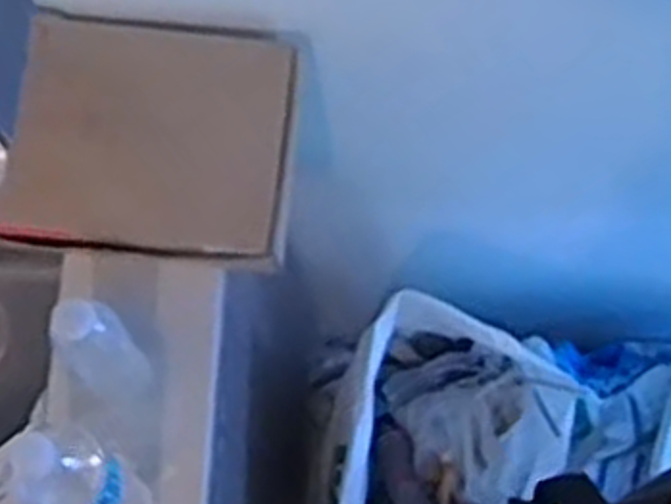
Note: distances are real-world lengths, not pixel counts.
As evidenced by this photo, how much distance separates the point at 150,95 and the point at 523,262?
0.82 meters

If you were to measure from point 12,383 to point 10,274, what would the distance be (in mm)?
126

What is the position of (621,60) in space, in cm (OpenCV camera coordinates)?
(37.3, -25.0, 169.1)

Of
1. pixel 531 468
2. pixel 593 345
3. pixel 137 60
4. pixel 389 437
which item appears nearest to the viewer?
pixel 137 60

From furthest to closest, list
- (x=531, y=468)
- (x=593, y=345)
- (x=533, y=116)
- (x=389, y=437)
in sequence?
(x=593, y=345)
(x=533, y=116)
(x=389, y=437)
(x=531, y=468)

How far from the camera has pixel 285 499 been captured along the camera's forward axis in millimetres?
2057

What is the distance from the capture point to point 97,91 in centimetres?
125.6

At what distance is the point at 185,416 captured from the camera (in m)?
1.25

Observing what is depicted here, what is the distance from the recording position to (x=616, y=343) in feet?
6.53

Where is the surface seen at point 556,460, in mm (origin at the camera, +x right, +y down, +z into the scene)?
(244, 231, 1431)

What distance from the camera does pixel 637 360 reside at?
198.6 centimetres

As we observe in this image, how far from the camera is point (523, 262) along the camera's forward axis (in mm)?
1920

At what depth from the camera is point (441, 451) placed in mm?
1573

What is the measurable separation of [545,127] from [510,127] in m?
0.05

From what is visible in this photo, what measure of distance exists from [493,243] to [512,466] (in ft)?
1.70

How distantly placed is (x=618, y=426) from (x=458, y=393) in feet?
1.13

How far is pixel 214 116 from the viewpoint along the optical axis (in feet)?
4.18

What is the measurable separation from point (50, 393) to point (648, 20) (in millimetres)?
883

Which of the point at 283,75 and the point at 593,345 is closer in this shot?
the point at 283,75

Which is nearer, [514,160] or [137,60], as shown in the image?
[137,60]

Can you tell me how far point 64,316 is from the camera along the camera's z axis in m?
1.09

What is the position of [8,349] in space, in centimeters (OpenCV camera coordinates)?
(-36.0, 10.8, 149.7)

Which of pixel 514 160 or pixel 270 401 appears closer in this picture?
pixel 514 160
